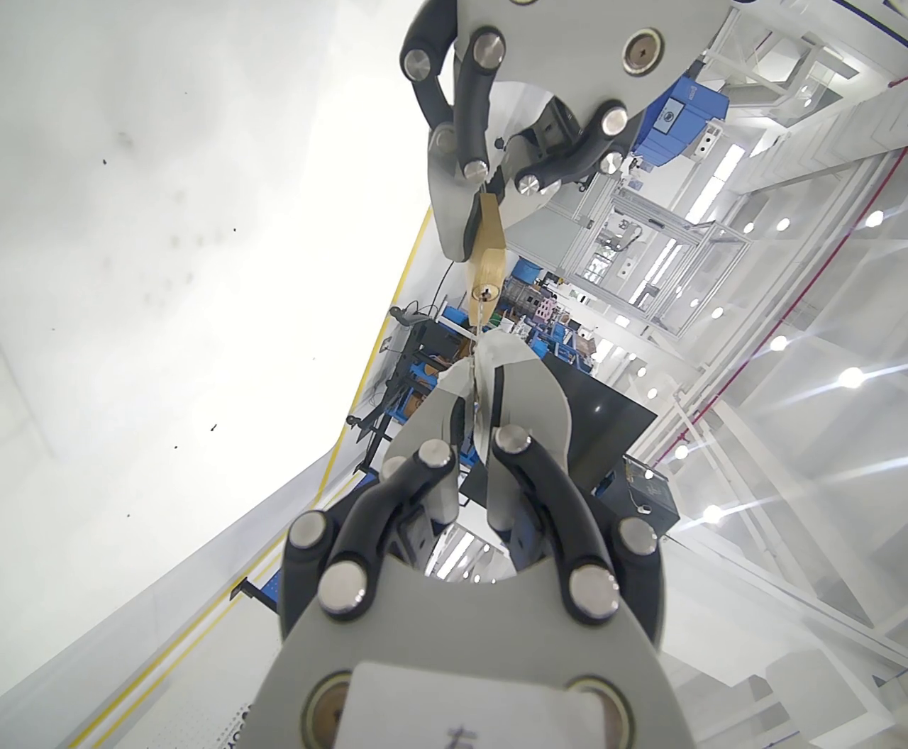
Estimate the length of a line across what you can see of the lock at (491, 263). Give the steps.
Actual size ≈ 1.5 cm
Edge pixels: (467, 263), (506, 263)
Apparent size = 506 - 467 = 39 px
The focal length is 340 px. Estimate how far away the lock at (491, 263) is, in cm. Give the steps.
Distance = focal length × actual size / apparent size = 340 × 1.5 / 39 = 13.1 cm
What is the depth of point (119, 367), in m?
0.221
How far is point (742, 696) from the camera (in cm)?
273.8
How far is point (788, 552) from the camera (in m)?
3.029
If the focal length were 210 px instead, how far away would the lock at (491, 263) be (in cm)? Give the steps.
Distance = focal length × actual size / apparent size = 210 × 1.5 / 39 = 8.1 cm
